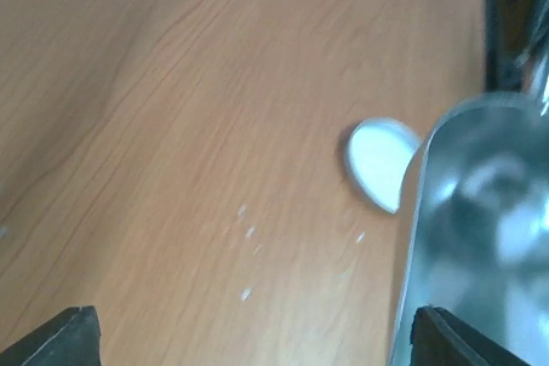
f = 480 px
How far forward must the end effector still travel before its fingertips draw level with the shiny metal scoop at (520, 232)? The along-axis distance from the fingertips to the shiny metal scoop at (520, 232) works out to 4.4 cm.
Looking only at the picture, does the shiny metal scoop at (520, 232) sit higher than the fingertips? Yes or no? Yes.
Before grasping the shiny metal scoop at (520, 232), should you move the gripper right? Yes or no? yes
